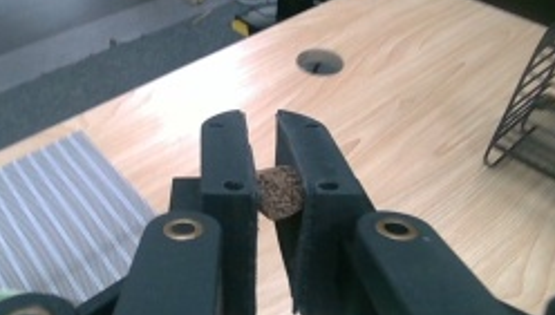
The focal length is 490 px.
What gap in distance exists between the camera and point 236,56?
0.51m

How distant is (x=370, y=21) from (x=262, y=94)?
19.5 cm

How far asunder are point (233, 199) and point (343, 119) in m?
0.39

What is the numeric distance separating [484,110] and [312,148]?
0.43 meters

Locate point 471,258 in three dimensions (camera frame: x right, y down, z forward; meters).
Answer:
(0.131, 0.068, 0.361)

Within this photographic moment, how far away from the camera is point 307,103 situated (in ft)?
1.53

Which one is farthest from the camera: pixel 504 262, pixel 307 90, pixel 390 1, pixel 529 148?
pixel 390 1

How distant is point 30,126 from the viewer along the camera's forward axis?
1.24 metres

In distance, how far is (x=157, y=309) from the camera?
0.06m

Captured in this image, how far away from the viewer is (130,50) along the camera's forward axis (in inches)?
60.28

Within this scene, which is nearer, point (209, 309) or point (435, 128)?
point (209, 309)

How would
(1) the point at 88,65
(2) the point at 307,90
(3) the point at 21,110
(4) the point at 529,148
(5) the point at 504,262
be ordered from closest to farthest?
1. (5) the point at 504,262
2. (4) the point at 529,148
3. (2) the point at 307,90
4. (3) the point at 21,110
5. (1) the point at 88,65

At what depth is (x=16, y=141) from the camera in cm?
119.8

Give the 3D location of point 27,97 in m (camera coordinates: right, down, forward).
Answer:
(-0.732, -0.176, 1.330)

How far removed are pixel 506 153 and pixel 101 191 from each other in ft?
1.03

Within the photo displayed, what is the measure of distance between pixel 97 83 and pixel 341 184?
144.4 centimetres

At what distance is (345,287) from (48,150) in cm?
37.8

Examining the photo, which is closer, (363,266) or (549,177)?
(363,266)

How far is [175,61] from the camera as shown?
4.940 ft

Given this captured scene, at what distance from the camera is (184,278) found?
0.06m

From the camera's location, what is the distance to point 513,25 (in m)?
0.59

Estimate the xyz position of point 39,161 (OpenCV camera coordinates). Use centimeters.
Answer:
(-20.1, 0.4, 38.8)

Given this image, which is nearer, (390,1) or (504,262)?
(504,262)
